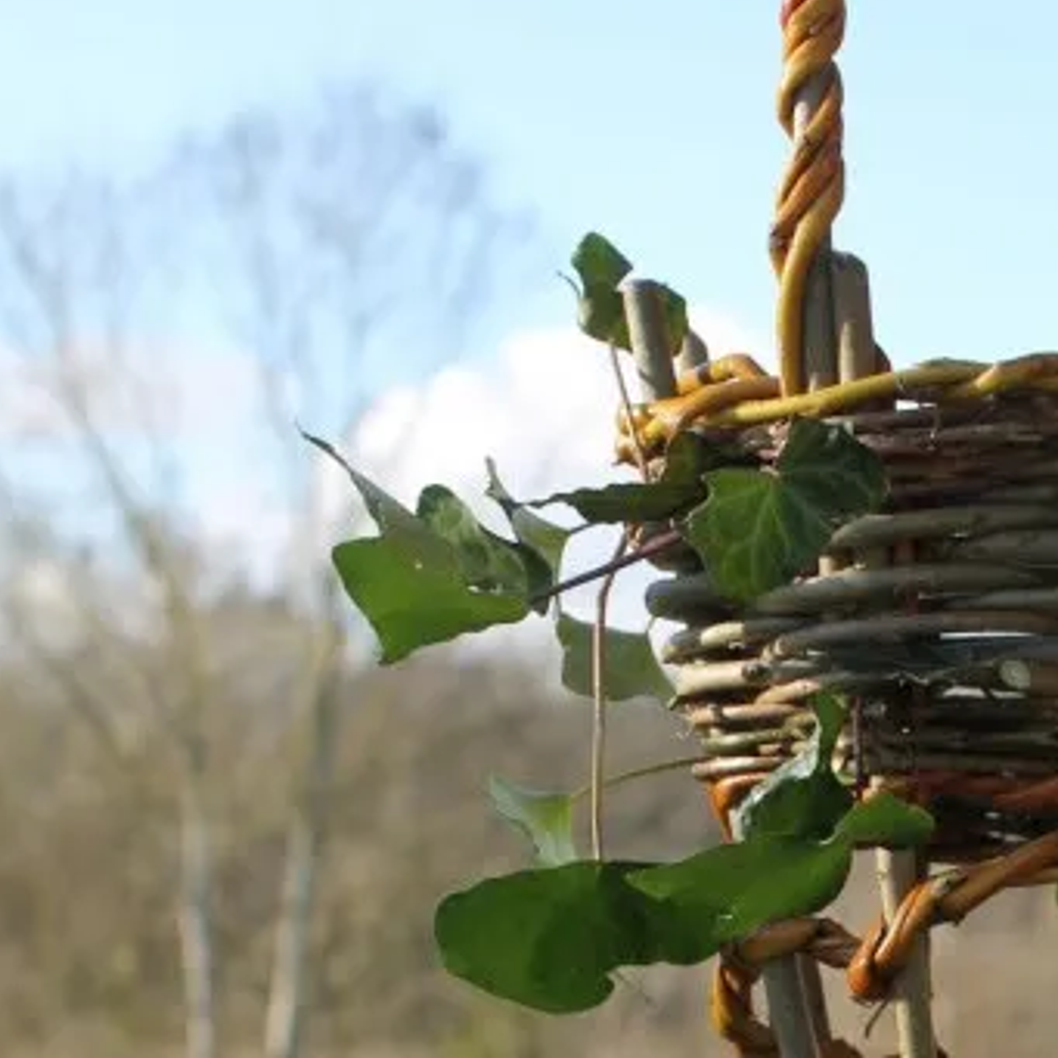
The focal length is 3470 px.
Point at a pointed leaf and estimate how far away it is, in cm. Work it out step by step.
Position in the image: (780, 870)
Edge pixels: (668, 907), (932, 817)
Span in the image = √((932 - 668)² + (907 - 817)²) = 279 px
Actual span ≈ 6.1 cm
Depth = focal length · actual span / span in the image = 3470 · 6.1 / 279 = 75.9 cm
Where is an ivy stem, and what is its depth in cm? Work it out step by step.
Position in the image: (600, 708)
Edge pixels: (594, 854), (622, 535)
Span in the image = √((622 - 594)² + (854 - 535)²) = 320 px
Actual span ≈ 7.5 cm
Depth = focal length · actual span / span in the image = 3470 · 7.5 / 320 = 81.3 cm
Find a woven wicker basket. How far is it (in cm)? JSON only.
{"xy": [991, 631], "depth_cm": 76.9}
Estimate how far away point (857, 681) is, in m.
0.769
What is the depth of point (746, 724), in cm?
80.4
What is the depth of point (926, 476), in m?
0.771
